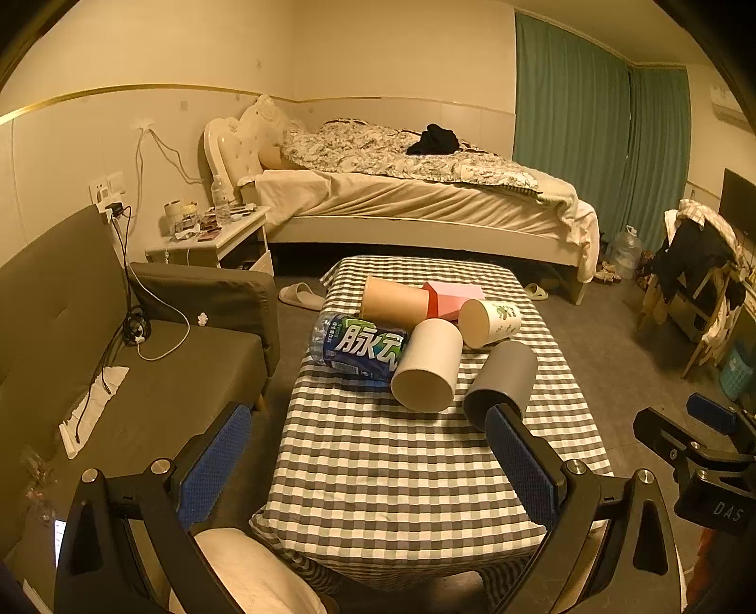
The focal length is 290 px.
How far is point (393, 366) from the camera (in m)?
0.318
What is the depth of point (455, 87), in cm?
193.3
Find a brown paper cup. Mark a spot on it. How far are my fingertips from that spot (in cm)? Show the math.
Where the fingertips would meet: at (366, 399), depth ≈ 13.1 cm
Brown paper cup: at (390, 303), depth ≈ 38.1 cm
Forward = object depth − fingertip depth = 38.1 − 13.1 = 25.0 cm
Right of the fingertips ≈ 3.0 cm
Down from the fingertips ≈ -6.0 cm
Straight-line distance = √(forward² + right² + down²) = √(25.0² + 3.0² + (-6.0)²) = 25.9 cm
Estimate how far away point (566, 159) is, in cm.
215.4
